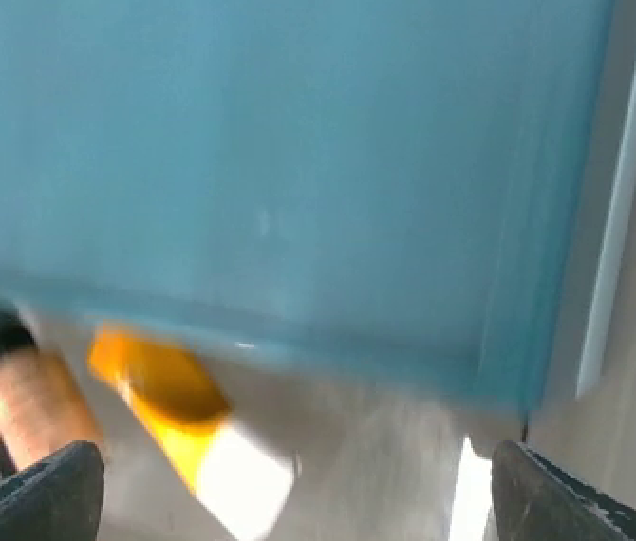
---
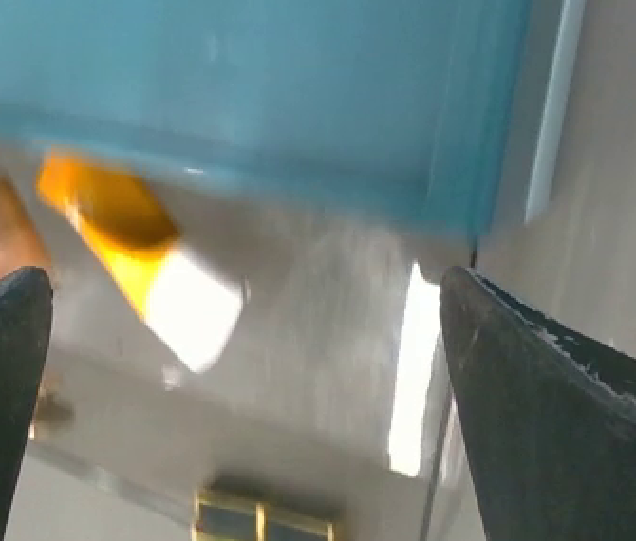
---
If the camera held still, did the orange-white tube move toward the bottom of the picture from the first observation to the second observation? No.
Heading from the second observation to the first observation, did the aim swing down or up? Up.
